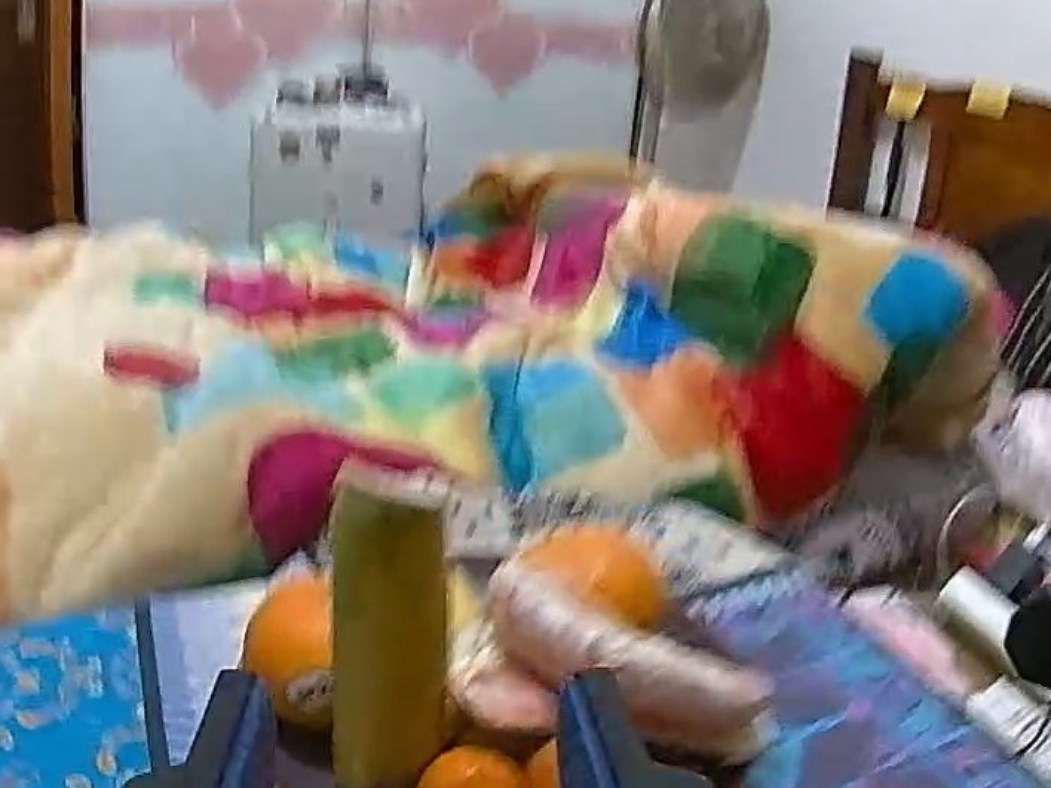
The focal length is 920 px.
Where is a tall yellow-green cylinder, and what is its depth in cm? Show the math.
Location: (385, 634)
Endpoints: (335, 632), (448, 631)
Size in pixels = sqrt((448 - 335)**2 + (632 - 631)**2) = 113 px
Actual size ~ 3.4 cm
Depth = focal length * actual size / size in pixels = 920 * 3.4 / 113 = 27.7 cm
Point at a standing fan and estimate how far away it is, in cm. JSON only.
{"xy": [702, 27], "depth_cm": 172.4}
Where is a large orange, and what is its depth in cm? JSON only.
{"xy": [288, 646], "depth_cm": 31.0}
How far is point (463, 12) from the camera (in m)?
2.07
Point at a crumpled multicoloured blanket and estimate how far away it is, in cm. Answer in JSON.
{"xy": [267, 385], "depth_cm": 65.4}
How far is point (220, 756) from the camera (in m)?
0.10
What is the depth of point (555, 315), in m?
1.02
